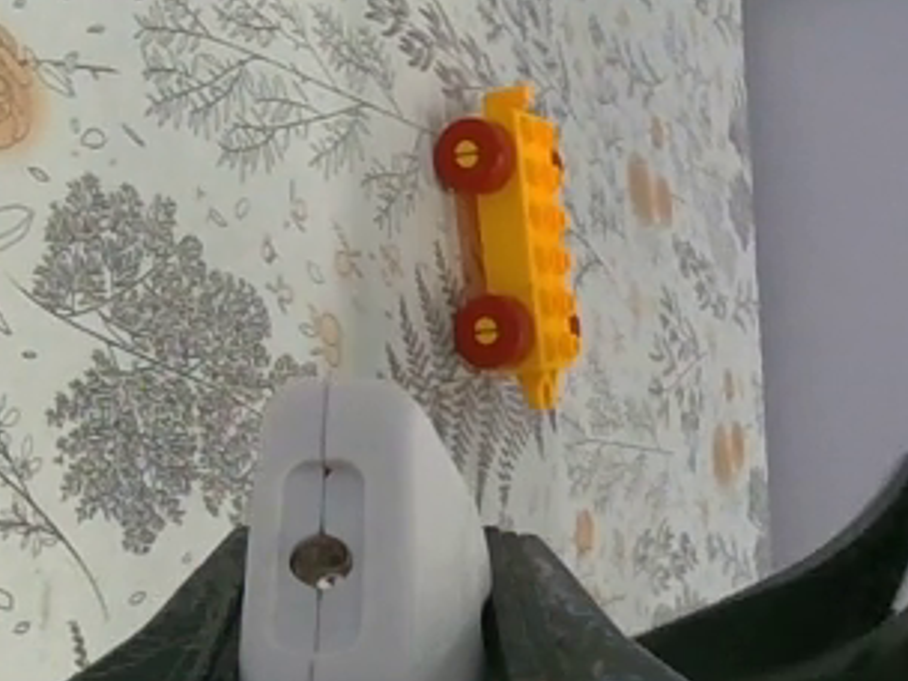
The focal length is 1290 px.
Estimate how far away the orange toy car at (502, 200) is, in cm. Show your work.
Actual span ≈ 11.5 cm
Endpoints: (490, 93), (525, 399)
Apparent span = √((525 − 490)² + (399 − 93)²) = 308 px
Distance from the camera = focal length × actual span / apparent span = 1290 × 11.5 / 308 = 48.2 cm
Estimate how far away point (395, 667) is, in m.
0.100
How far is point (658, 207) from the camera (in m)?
0.703
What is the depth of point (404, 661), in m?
0.101
